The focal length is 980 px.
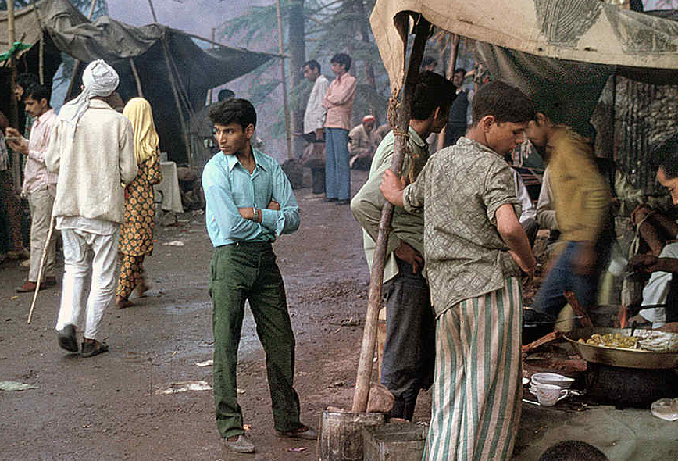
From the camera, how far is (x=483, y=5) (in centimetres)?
480

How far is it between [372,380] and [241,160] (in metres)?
1.58

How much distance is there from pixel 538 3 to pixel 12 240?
911cm

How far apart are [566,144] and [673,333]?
167 centimetres

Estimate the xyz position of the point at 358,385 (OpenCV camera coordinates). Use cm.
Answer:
(10, 79, 499)

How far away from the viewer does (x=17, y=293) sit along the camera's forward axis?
33.7ft

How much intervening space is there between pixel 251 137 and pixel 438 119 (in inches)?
42.4

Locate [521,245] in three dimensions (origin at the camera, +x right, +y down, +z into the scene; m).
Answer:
(0.77, 0.07, 4.28)

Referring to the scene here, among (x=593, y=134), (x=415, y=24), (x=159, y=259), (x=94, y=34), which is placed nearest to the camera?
(x=415, y=24)

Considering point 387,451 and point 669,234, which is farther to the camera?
point 669,234

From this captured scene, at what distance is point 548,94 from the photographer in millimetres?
7044

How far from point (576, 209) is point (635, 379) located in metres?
1.90

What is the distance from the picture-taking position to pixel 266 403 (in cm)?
656

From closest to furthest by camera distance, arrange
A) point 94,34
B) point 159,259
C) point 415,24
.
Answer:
point 415,24, point 159,259, point 94,34

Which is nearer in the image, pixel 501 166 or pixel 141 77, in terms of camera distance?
pixel 501 166

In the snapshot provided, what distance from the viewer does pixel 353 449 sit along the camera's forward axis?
4767mm

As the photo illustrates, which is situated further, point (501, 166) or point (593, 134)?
point (593, 134)

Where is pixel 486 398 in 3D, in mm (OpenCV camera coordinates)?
(634, 734, 4356)

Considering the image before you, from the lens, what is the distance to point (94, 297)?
25.2 ft

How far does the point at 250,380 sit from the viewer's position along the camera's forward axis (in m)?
7.13

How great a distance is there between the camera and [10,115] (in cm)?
1468

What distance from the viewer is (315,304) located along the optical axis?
31.4ft

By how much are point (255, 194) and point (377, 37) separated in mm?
1132
